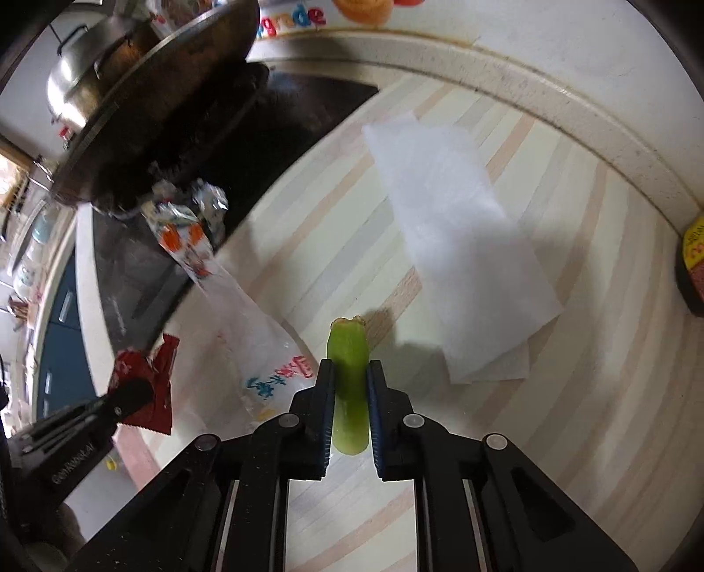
Which one is less deep in the scene, the spot at pixel (288, 130) or the spot at pixel (261, 262)?
The spot at pixel (261, 262)

Which one is less deep in the scene, the spot at pixel (521, 239) or the spot at pixel (280, 127)?
The spot at pixel (521, 239)

Which one is less deep in the scene, the spot at pixel (309, 364) or the spot at pixel (288, 448)?
The spot at pixel (288, 448)

How far does the spot at pixel (348, 276) lie from the point of view of this shot? [cm] Round it. Say it as you would aloud.
Seventeen centimetres

